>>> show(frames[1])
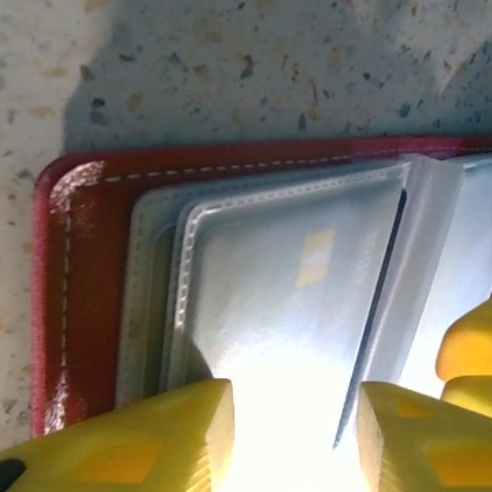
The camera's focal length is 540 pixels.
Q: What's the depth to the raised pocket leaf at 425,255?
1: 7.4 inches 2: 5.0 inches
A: 2
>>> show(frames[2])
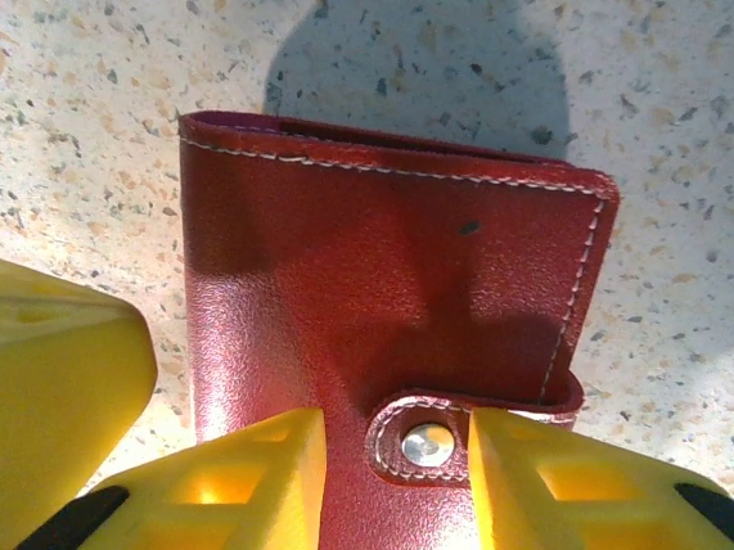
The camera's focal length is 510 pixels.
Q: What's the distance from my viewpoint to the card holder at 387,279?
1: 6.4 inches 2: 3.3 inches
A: 2
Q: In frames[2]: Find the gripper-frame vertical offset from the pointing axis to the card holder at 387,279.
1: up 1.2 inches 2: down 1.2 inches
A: 1
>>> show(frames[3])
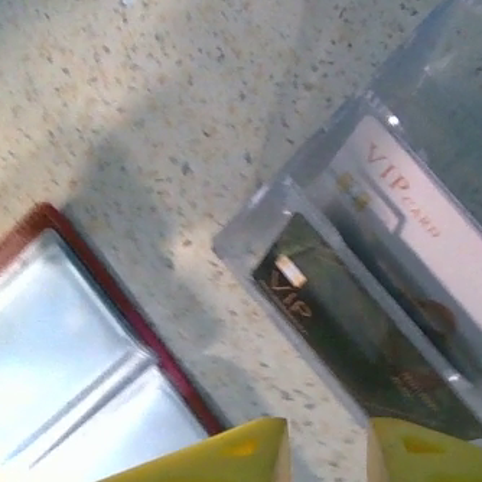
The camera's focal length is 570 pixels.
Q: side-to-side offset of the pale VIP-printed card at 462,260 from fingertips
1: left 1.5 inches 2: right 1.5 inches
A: 2
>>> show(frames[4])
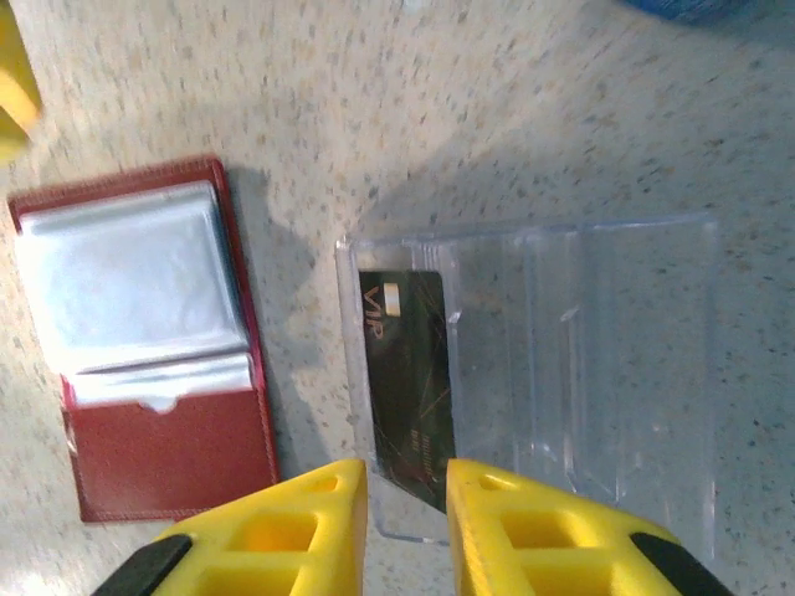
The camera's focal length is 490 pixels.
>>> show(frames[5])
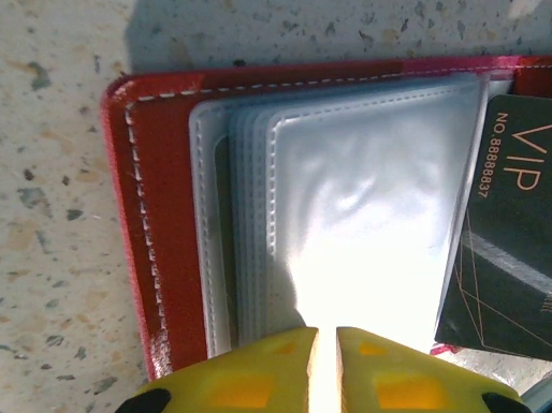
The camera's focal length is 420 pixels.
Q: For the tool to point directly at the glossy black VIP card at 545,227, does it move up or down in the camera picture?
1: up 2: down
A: 1
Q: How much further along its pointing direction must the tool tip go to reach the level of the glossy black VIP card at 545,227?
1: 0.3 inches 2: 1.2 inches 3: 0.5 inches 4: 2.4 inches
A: 2
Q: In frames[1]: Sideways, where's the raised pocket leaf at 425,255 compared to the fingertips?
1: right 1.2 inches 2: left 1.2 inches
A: 1
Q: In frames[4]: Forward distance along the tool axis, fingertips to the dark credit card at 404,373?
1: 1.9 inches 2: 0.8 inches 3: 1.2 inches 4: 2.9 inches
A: 4
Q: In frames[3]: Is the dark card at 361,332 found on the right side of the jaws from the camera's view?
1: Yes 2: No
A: 1
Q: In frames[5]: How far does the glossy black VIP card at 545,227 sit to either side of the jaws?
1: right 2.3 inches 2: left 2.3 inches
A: 1
